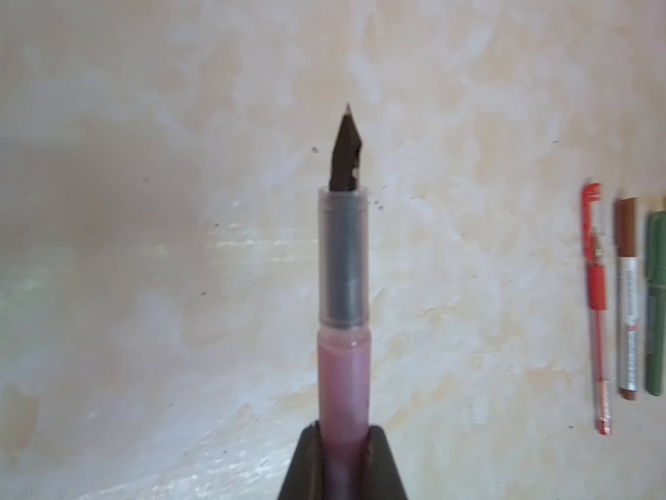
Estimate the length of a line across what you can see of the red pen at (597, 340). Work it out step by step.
True size ≈ 16.9 cm
Endpoints: (589, 184), (603, 434)
Size in pixels = sqrt((603 - 589)^2 + (434 - 184)^2) = 250 px
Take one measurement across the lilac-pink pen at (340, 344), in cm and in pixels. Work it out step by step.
True size ≈ 1.1 cm
Endpoints: (317, 344), (370, 344)
Size in pixels = 370 - 317 = 53 px
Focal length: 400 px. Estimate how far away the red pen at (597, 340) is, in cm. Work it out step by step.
Depth = focal length * true size / size in pixels = 400 * 16.9 / 250 = 27.0 cm
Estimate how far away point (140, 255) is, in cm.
14.8
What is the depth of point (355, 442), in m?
0.08
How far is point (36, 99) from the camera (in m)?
0.13
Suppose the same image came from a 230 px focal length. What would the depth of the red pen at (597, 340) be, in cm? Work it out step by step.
Depth = focal length * true size / size in pixels = 230 * 16.9 / 250 = 15.5 cm
